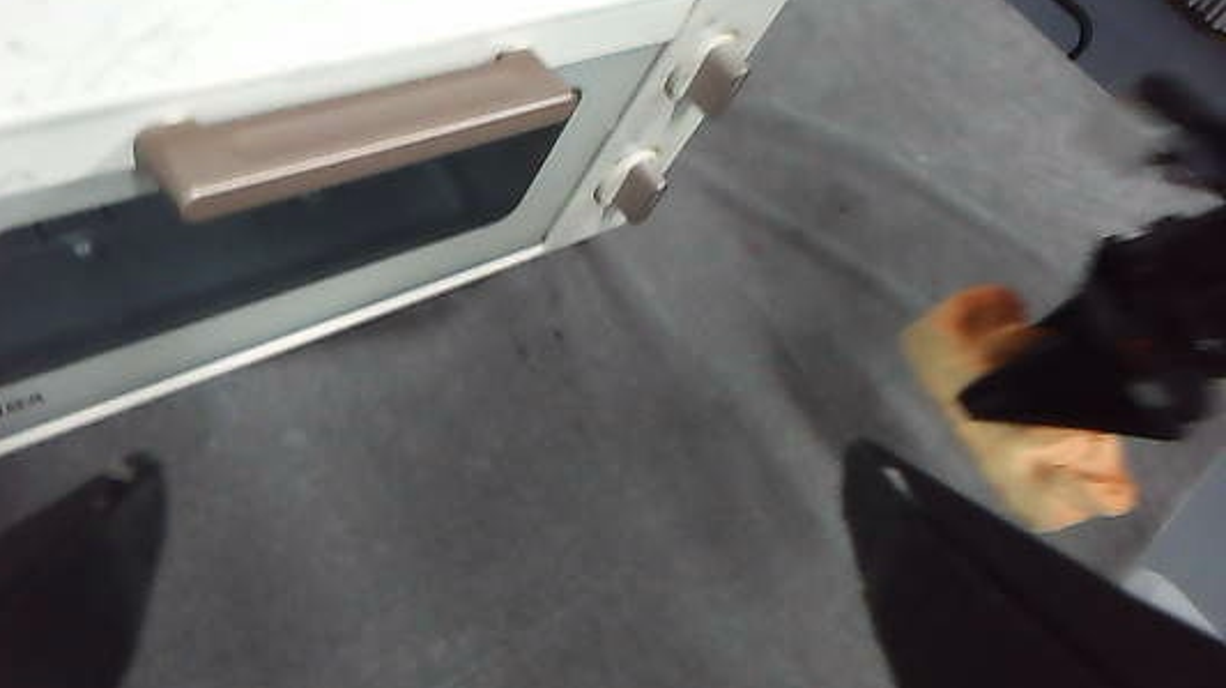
- the bar handle at (357, 130) width (real) (centimetres): 2.6
- shallower of the grey table at (675, 479) and the bar handle at (357, 130): bar handle
- the bar handle at (357, 130) to the grey table at (675, 479) dist (centimetres): 27.7
